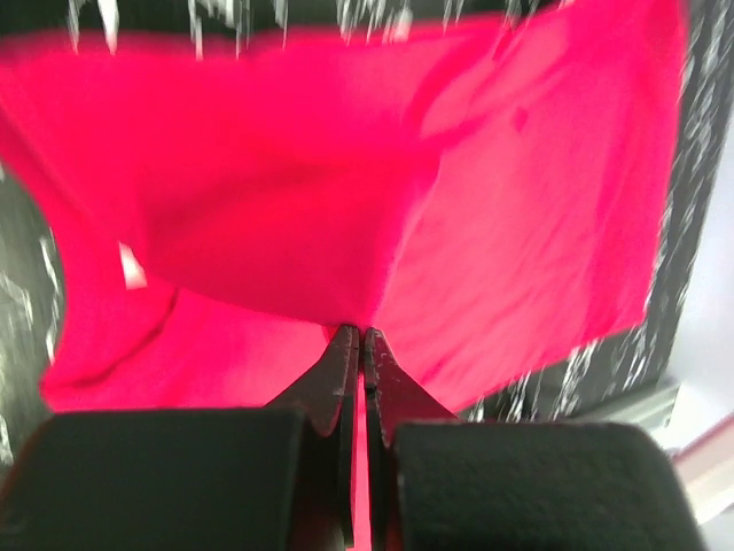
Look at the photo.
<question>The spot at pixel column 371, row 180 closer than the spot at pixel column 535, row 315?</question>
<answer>yes</answer>
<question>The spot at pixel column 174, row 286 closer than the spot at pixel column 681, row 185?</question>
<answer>yes</answer>
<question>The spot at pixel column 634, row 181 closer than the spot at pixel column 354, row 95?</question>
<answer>no</answer>
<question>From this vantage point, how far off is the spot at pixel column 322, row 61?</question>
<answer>28.1 cm</answer>
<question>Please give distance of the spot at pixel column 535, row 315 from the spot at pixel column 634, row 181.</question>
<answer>20.8 cm</answer>
